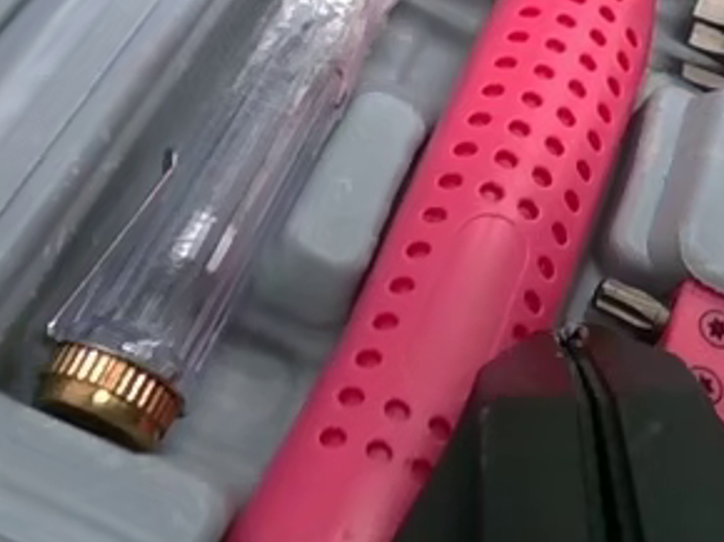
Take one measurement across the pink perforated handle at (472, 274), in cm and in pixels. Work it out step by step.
Real size ≈ 2.0 cm
Opposite edges: (386, 231), (555, 316)
Apparent size = √((555 - 386)² + (316 - 231)²) = 189 px
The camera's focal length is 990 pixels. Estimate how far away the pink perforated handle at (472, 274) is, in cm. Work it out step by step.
Depth = focal length · real size / apparent size = 990 · 2.0 / 189 = 10.5 cm
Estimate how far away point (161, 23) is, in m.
0.107
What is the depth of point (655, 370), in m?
0.086
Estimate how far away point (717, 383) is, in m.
0.107
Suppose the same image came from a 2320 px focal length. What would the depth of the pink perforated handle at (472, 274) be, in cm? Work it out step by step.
Depth = focal length · real size / apparent size = 2320 · 2.0 / 189 = 24.6 cm
